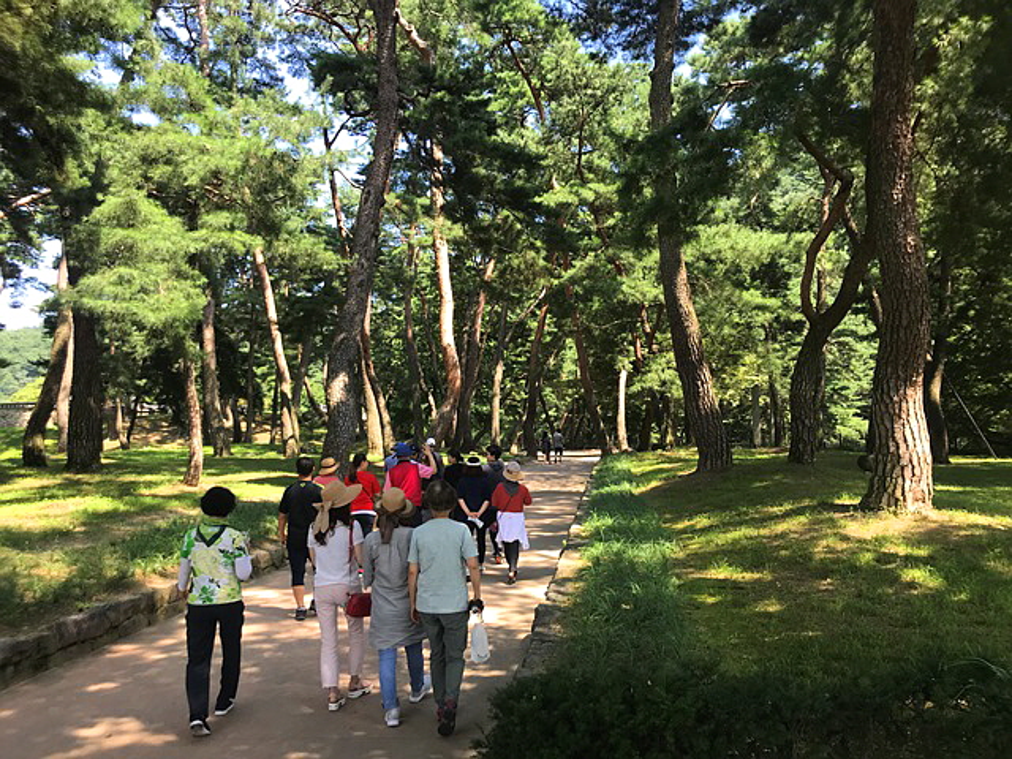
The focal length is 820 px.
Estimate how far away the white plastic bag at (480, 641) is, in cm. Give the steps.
Opposite edges: (479, 612), (481, 664)
Real span: about 34.2 cm
Span in the image = sqrt((481 - 479)^2 + (664 - 612)^2) = 52 px
Depth = focal length * real span / span in the image = 820 * 34.2 / 52 = 539.3 cm
